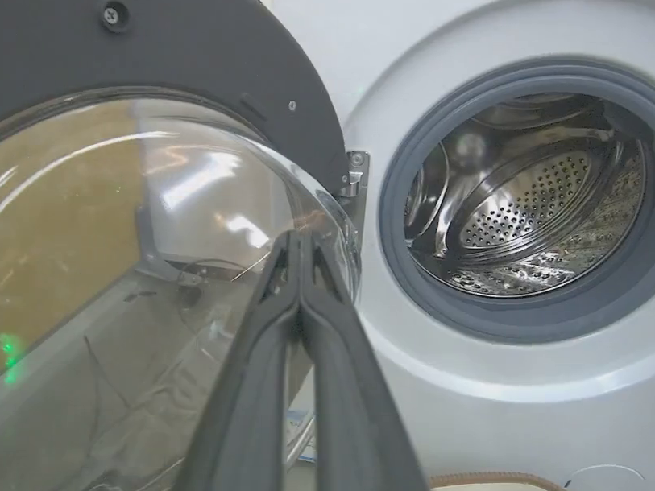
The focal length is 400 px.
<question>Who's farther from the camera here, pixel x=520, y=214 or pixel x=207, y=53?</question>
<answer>Pixel x=520, y=214</answer>
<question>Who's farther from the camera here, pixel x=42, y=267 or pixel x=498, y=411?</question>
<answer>Pixel x=498, y=411</answer>
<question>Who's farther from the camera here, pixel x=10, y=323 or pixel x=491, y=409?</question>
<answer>Pixel x=491, y=409</answer>
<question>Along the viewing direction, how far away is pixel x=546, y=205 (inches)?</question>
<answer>31 inches</answer>
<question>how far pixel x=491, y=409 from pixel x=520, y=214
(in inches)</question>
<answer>16 inches</answer>
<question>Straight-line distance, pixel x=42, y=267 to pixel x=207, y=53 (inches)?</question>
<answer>6 inches</answer>
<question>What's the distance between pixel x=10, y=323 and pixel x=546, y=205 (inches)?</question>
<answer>33 inches</answer>
